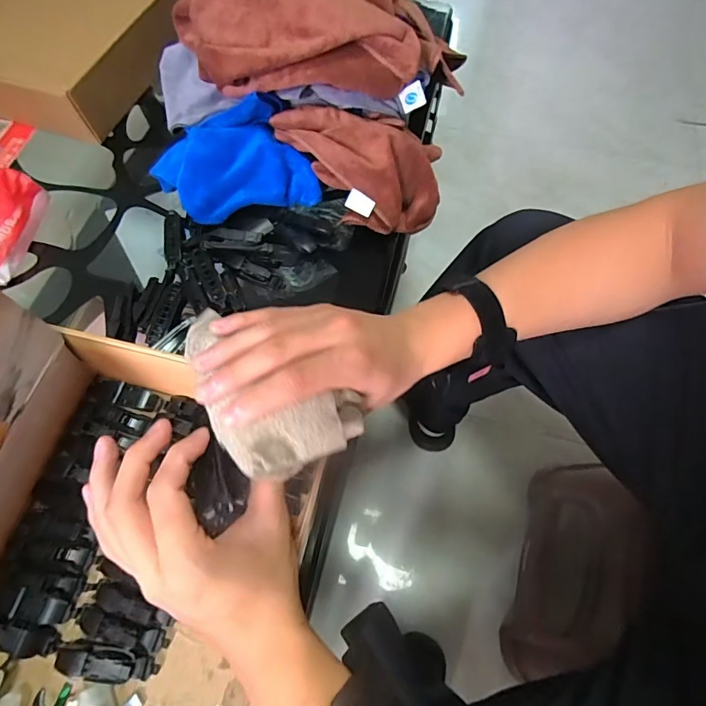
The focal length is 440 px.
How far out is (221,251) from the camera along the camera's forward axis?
1.645ft

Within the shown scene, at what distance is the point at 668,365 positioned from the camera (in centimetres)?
40.6

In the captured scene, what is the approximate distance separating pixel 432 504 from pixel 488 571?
147mm

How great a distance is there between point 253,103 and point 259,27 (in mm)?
72

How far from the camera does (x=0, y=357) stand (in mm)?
316

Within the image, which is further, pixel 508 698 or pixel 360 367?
pixel 508 698

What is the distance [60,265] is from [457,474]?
754mm

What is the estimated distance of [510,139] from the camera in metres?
1.19

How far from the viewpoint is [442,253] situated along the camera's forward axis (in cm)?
105.1

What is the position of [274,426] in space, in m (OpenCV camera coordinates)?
(-0.044, 0.041, 0.250)

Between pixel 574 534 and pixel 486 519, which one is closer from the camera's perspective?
pixel 574 534

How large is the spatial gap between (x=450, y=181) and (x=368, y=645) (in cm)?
110.0

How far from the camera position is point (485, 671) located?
76.6 cm

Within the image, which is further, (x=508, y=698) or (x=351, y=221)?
(x=351, y=221)

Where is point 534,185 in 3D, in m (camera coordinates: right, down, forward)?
(0.507, -0.472, 1.201)

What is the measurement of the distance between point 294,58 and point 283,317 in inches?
12.72

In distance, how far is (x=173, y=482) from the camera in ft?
0.78

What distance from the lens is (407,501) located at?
0.86m

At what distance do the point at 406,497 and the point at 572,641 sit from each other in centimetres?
34.1

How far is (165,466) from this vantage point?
0.24 m

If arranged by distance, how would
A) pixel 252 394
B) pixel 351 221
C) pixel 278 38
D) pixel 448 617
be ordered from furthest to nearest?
pixel 448 617 → pixel 351 221 → pixel 278 38 → pixel 252 394

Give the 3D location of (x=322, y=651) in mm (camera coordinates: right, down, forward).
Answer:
(-18, 168, 263)

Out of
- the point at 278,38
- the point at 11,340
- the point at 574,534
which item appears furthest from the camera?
the point at 574,534
